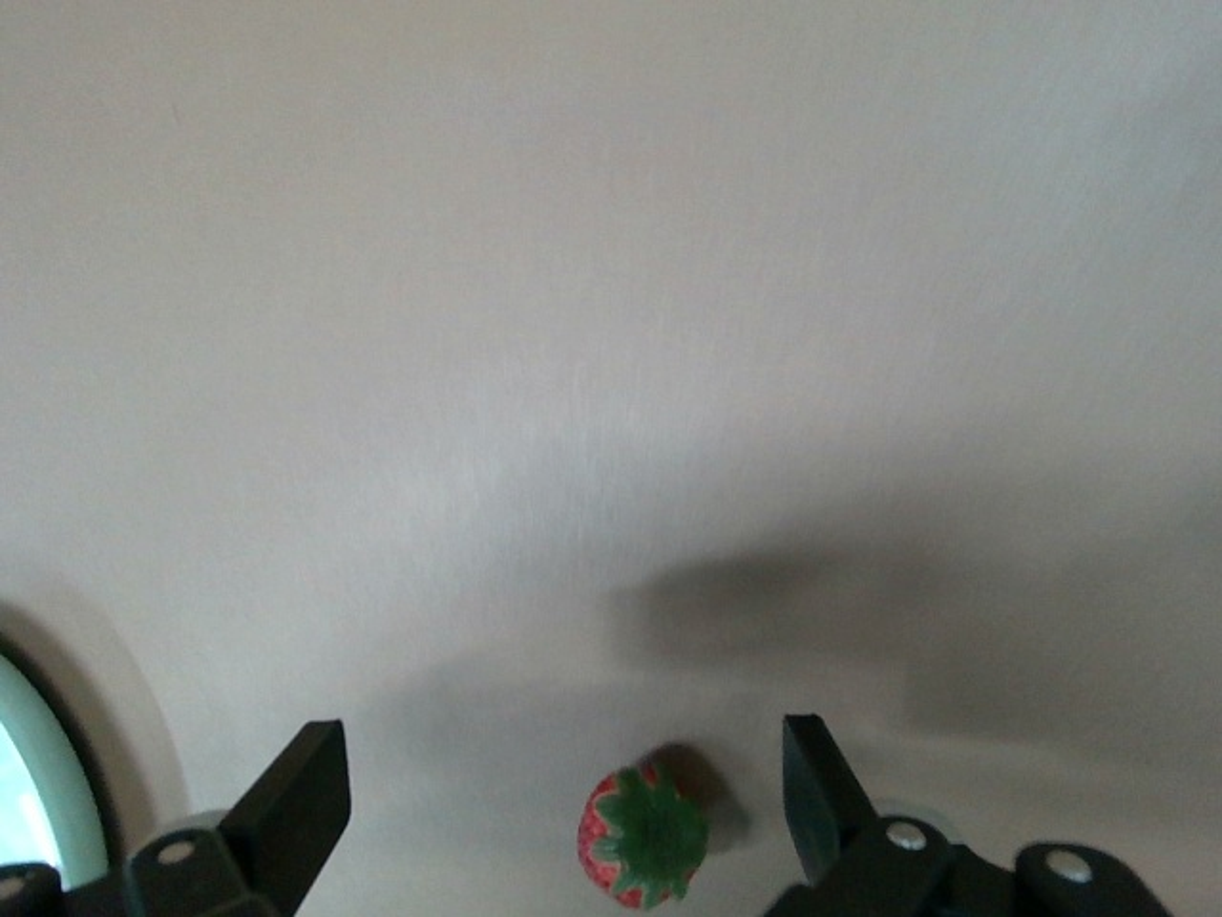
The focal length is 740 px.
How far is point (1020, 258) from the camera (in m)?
0.142
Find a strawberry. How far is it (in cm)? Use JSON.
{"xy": [642, 835], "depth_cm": 17.9}
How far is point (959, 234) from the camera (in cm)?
14.5
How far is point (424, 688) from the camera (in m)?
0.228
